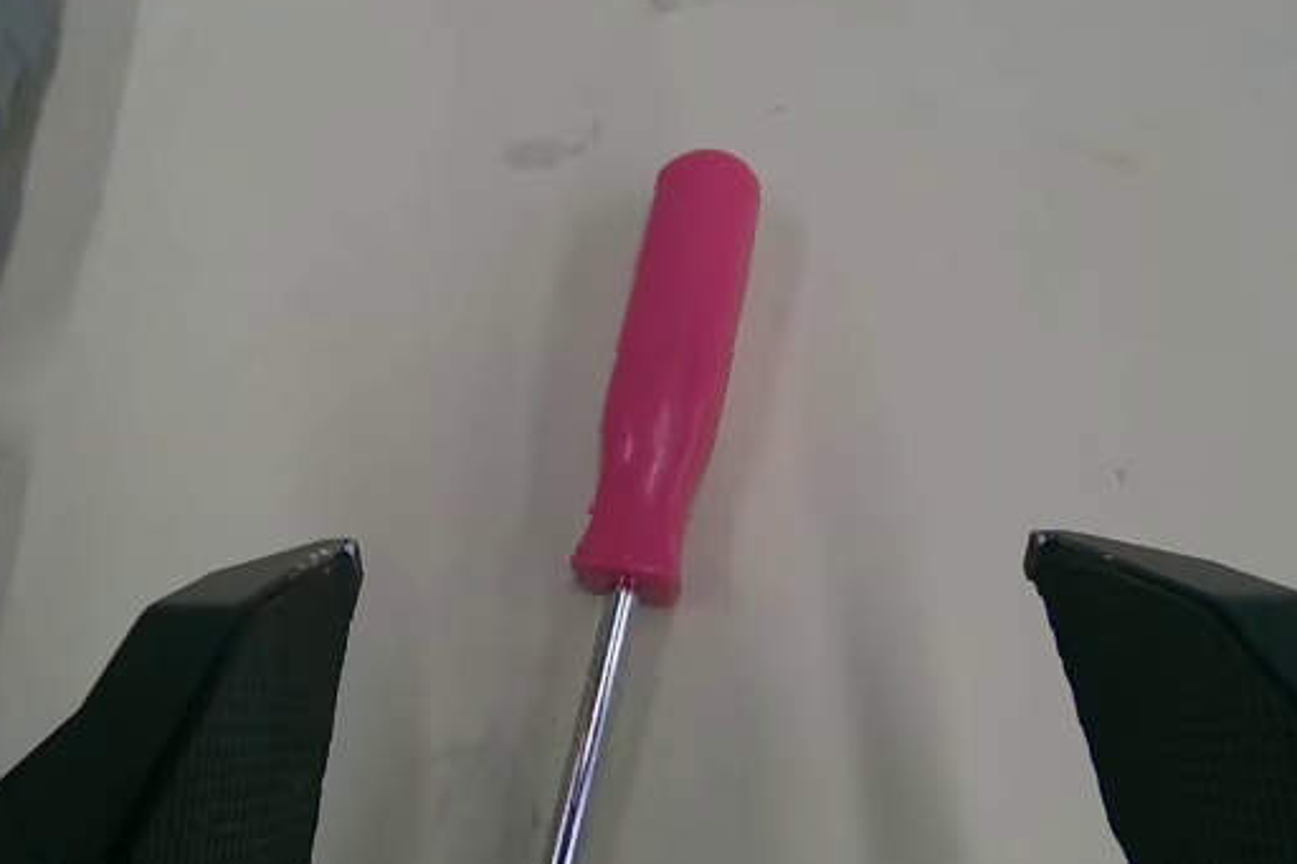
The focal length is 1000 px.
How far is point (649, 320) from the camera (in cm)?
16.5
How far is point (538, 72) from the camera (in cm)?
21.3
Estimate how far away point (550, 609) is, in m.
0.166
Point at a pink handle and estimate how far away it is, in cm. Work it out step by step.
Pixel: (675, 358)
Edges: (617, 362), (725, 386)
Apparent span = sqrt((725 - 617)**2 + (386 - 362)**2) = 111 px
Real span ~ 1.8 cm
Distance = focal length * real span / apparent span = 1000 * 1.8 / 111 = 16.2 cm
